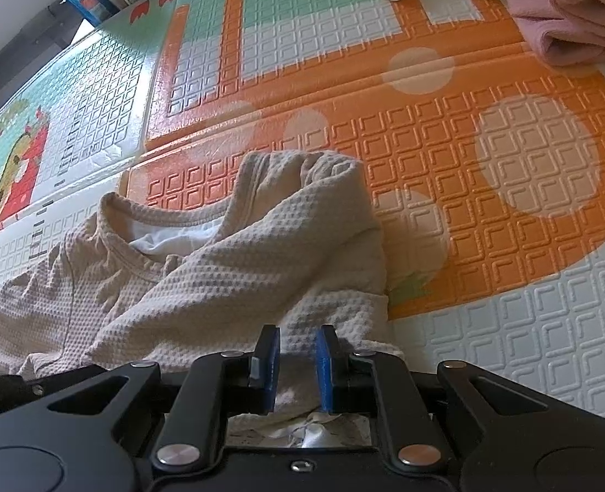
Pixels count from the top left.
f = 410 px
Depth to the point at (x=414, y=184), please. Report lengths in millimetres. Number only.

205

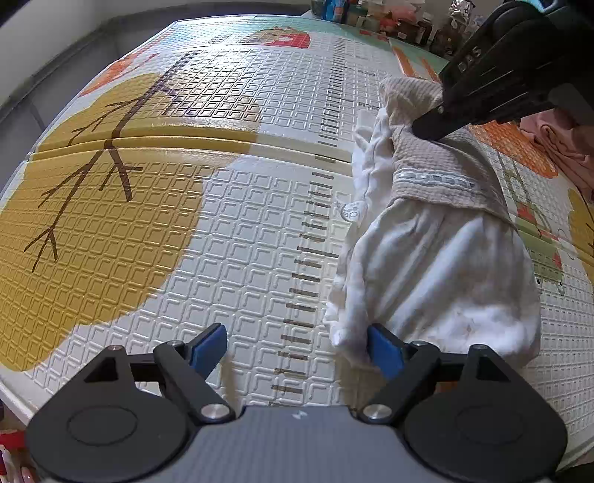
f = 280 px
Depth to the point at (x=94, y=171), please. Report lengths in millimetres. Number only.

219

